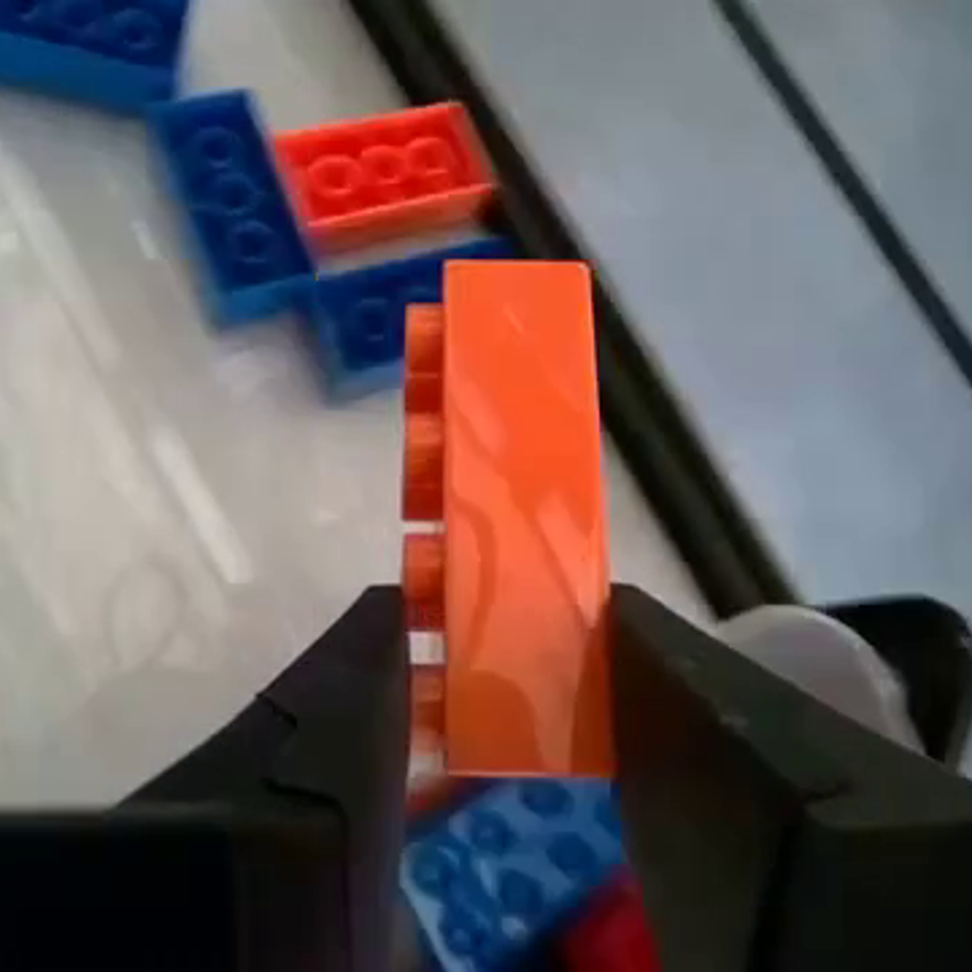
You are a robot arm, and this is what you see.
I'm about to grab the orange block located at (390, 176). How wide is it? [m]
I'd put it at 0.037 m.
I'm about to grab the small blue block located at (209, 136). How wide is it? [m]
I'd put it at 0.029 m.
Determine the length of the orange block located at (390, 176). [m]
Maybe 0.062 m.
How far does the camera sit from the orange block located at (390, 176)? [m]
Approximately 0.280 m.
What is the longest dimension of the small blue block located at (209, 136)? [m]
Approximately 0.067 m.
